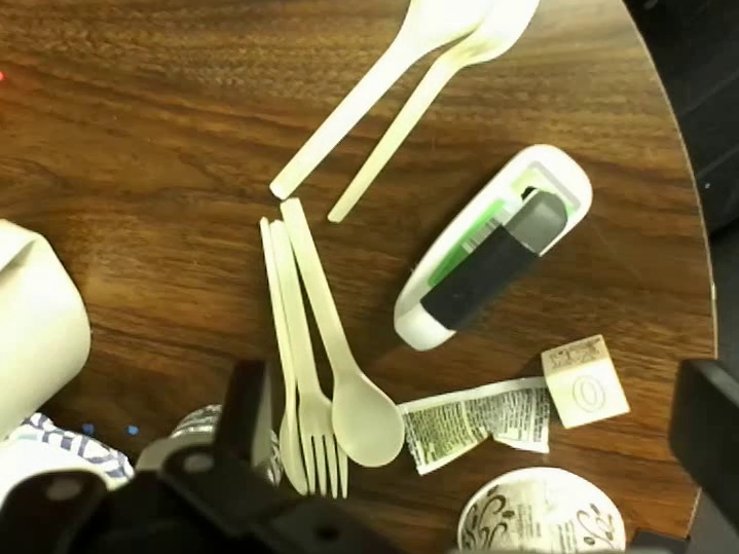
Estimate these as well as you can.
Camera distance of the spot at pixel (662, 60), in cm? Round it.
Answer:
137 cm from the camera.
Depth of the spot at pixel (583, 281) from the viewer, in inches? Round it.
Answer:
15 in, roughly.
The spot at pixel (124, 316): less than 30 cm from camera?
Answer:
no
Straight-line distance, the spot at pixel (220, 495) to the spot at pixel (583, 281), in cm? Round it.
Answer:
About 29 cm, straight-line.
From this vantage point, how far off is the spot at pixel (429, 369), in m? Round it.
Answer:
That's 0.40 m.
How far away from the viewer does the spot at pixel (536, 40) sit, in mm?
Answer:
I'd estimate 337 mm.
